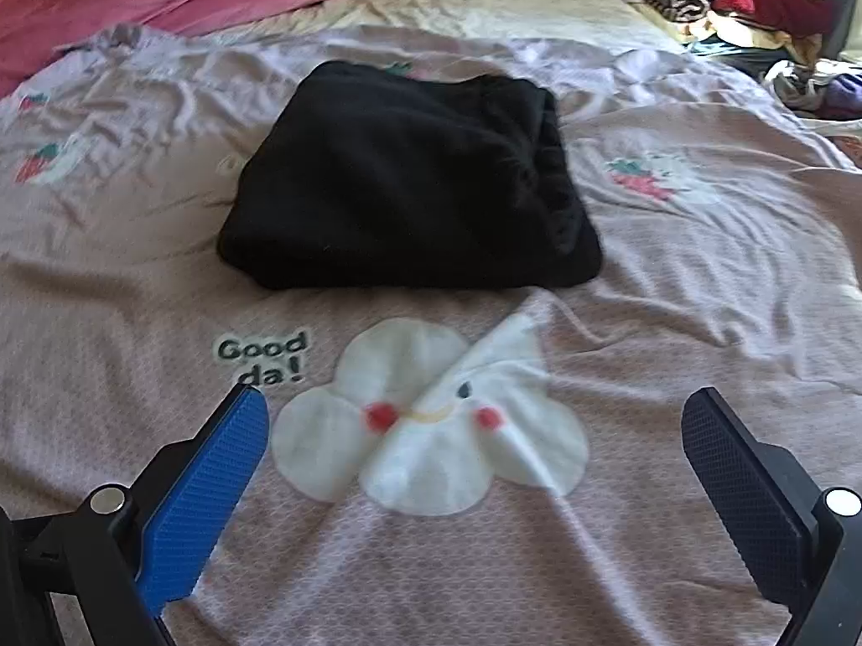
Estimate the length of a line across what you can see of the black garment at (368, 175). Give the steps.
Actual span ≈ 18.9 cm
Edges: (241, 175), (568, 175)
Span in the image = 568 - 241 = 327 px
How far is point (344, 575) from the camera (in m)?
0.152
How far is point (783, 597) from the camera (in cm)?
5.5
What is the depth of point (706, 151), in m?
0.436
